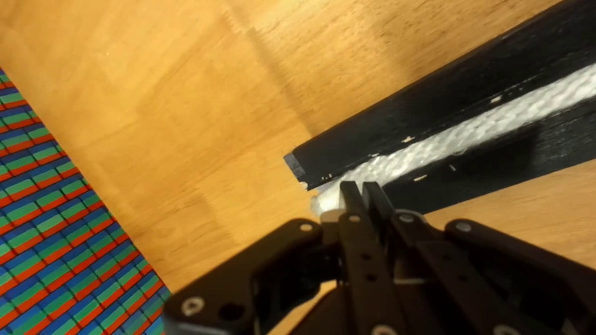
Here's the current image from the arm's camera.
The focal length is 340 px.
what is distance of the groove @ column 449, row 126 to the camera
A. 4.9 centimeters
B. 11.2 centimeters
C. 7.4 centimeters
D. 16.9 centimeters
D
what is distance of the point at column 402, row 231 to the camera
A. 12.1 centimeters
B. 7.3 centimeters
A
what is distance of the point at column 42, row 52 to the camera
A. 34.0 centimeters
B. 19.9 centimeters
A
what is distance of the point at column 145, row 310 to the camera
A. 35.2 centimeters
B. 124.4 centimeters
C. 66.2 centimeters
C
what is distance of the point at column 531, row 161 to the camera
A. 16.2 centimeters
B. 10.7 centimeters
A
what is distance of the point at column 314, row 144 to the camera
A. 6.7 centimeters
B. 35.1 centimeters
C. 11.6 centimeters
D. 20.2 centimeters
D
